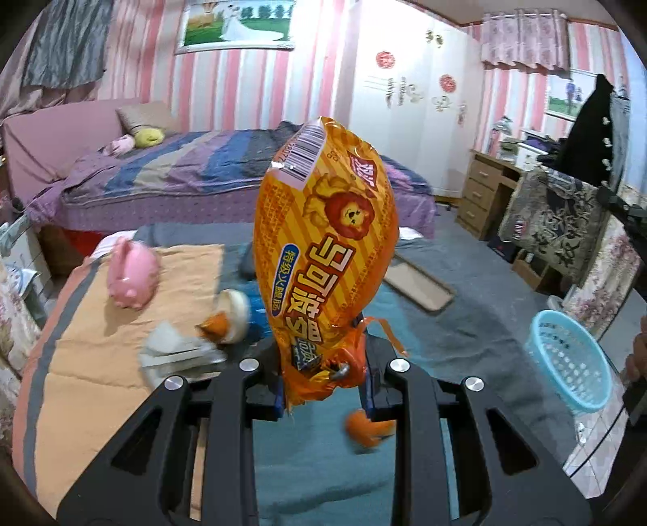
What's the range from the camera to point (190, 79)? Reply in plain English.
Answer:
Roughly 6.2 ft.
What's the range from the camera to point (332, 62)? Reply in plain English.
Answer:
Roughly 7.0 ft.
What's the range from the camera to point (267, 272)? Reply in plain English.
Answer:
Roughly 0.3 ft.
